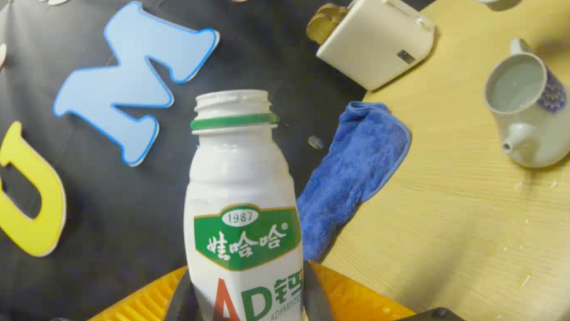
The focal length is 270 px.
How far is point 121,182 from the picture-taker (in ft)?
1.438

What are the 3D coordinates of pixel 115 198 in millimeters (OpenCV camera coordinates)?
(-330, 91, 435)

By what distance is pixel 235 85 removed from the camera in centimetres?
48.7

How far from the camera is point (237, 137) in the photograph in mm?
100

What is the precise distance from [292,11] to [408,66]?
0.303 m

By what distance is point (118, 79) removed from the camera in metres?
0.431

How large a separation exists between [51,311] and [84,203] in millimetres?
403

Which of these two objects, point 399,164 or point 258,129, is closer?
point 258,129

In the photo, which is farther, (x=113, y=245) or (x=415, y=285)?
(x=113, y=245)

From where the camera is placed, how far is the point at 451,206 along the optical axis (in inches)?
9.00

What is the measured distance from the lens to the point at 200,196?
100mm

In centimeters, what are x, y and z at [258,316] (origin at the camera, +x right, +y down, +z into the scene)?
(-0.8, 7.9, 9.8)

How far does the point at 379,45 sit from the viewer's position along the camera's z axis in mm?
430

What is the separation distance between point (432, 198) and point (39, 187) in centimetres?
71.2

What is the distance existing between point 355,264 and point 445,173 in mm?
168

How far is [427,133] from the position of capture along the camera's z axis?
0.335 meters

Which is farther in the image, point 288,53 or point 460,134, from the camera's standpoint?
point 288,53
